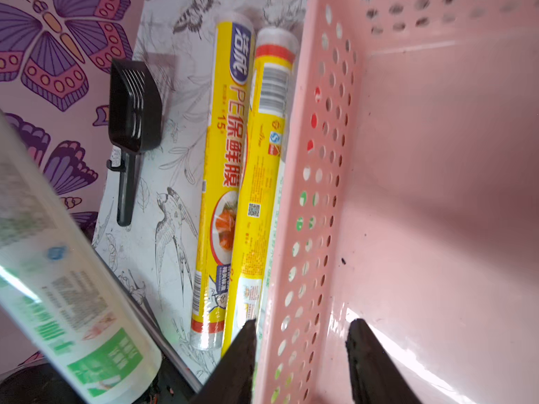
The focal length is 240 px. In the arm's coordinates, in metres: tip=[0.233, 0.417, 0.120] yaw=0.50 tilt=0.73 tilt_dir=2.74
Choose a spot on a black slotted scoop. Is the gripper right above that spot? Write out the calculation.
Black slotted scoop: pixel (135, 107)
Where the gripper would land: (369, 279)
Offset right in the image: about -0.302 m
Offset up in the image: about 0.186 m
Image right, in the arm's axes = (cos(yaw), sin(yaw)) = (cos(0.50), sin(0.50)) = (0.878, 0.479)
Image up, in the arm's axes = (-sin(yaw), cos(yaw)) = (-0.479, 0.878)
Move = offset right * image right + offset up * image up = -0.302 * (0.878, 0.479) + 0.186 * (-0.479, 0.878) = (-0.354, 0.019) m
Target = tip + move = (0.233, 0.417) + (-0.354, 0.019) = (-0.121, 0.436) m
Length of the move = sqrt((-0.354)^2 + 0.019^2) = 0.355 m
Lined up (within 0.02 m)? 0.355 >= 0.02, so no
